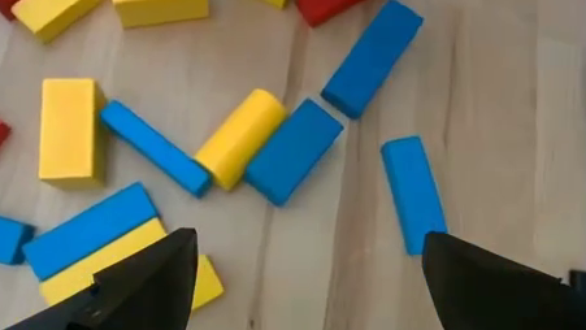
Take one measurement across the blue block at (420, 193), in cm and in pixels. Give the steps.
Actual span ≈ 2.9 cm
Edges: (394, 200), (437, 189)
Apparent span = sqrt((437 - 394)^2 + (200 - 189)^2) = 44 px
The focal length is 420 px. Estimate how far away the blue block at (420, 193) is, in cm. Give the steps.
Distance = focal length * actual span / apparent span = 420 * 2.9 / 44 = 27.7 cm
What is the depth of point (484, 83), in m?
0.314
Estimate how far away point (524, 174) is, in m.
0.303
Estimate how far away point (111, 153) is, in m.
0.269
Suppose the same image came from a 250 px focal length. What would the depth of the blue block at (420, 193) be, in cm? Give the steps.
Distance = focal length * actual span / apparent span = 250 * 2.9 / 44 = 16.5 cm
